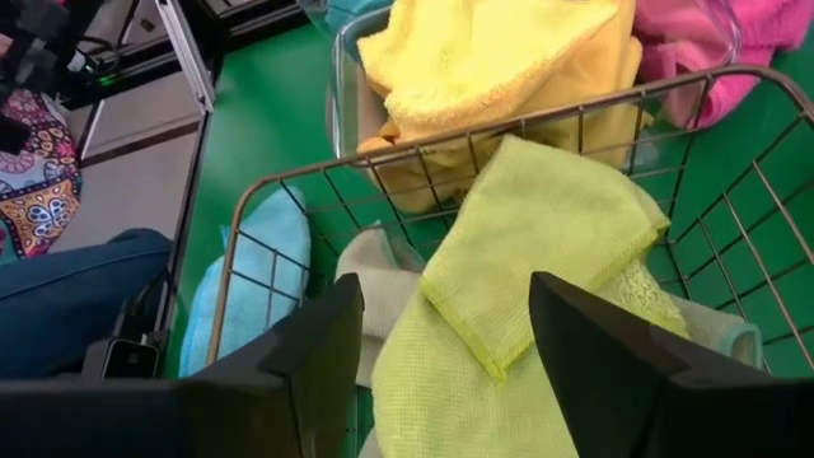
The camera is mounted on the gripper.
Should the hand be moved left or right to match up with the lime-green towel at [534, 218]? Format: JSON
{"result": "right"}

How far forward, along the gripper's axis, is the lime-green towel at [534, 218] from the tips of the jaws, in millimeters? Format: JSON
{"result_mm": 99}

